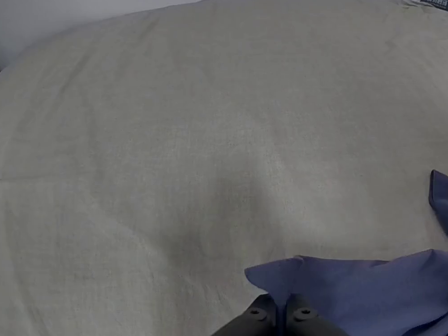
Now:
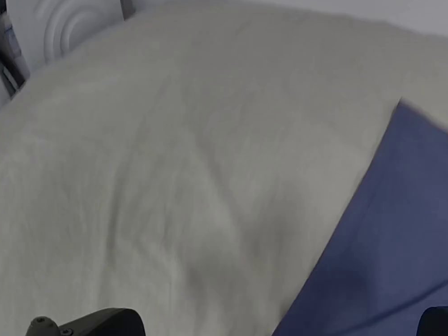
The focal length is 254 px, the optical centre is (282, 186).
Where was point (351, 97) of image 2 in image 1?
[190, 154]
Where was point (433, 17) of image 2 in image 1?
out of view
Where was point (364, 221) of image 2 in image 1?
out of view
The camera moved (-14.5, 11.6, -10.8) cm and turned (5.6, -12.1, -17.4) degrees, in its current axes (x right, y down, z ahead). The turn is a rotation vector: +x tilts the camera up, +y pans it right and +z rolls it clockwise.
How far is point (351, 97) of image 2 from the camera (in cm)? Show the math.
In image 1: (190, 154)
Lens distortion: too large to triangulate
Depth by eye: about 38.7 cm
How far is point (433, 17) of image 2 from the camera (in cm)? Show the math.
In image 1: out of view, so can't triangulate
Depth by eye: about 76.8 cm
